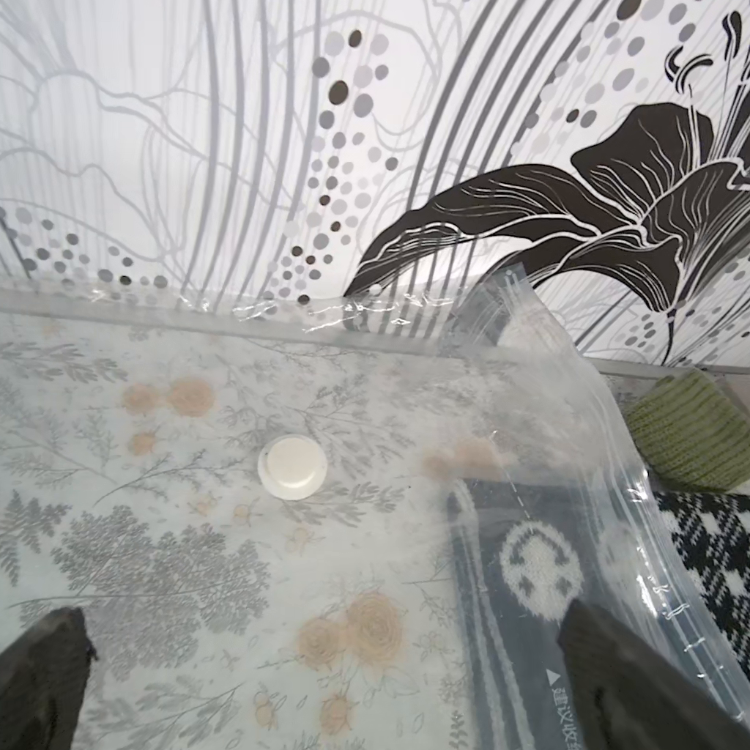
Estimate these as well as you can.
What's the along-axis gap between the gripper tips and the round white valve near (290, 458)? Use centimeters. 24.4 cm
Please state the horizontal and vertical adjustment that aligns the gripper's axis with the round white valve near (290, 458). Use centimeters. left 2.0 cm / down 15.8 cm
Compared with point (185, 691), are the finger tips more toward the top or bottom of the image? top
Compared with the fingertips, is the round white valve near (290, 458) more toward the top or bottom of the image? top
